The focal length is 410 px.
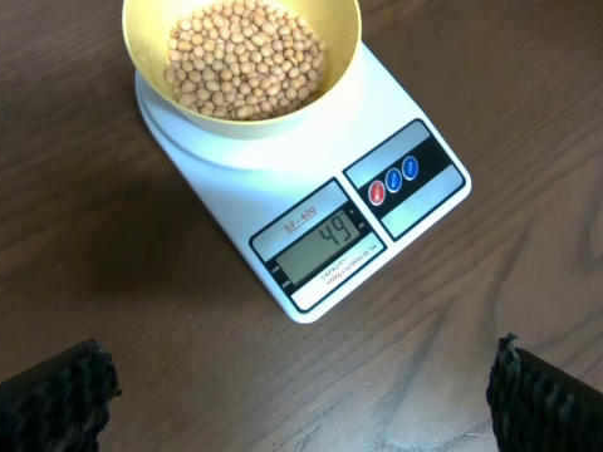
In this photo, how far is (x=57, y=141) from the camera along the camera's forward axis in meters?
0.265

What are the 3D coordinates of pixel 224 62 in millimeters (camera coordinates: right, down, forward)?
(-44, -94, 233)

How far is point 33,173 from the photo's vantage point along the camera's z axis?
259 mm

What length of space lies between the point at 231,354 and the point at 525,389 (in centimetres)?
18.7

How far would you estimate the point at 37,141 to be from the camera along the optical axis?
264mm

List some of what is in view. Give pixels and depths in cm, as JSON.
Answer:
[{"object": "scale", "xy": [241, 177], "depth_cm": 24.3}, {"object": "counter", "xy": [15, 214], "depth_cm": 25.1}]

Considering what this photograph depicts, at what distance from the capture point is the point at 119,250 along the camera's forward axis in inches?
9.93

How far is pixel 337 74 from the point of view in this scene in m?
0.223

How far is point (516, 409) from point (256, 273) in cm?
16.5

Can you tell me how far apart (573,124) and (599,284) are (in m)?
0.123

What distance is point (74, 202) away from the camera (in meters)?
0.257

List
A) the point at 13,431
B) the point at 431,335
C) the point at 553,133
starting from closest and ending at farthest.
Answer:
the point at 13,431, the point at 431,335, the point at 553,133

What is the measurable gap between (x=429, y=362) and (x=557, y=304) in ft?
0.329

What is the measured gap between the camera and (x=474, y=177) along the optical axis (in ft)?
0.948

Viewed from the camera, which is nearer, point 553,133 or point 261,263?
point 261,263

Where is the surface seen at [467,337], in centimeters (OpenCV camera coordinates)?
(10.7, 7.2, 26.1)

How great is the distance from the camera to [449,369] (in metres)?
0.254

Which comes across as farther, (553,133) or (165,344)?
(553,133)
